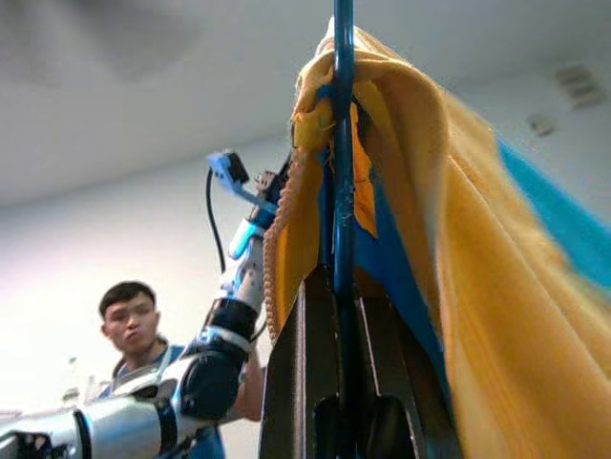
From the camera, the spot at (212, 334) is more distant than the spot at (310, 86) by 30.9 cm.
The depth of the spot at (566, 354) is 8.0 cm.
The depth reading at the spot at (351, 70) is 8.9 cm.
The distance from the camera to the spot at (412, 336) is 7.4 cm.
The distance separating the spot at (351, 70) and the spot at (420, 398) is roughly 7.0 cm.
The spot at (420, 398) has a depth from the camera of 6.5 cm.
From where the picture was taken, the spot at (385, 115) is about 9.5 cm away.
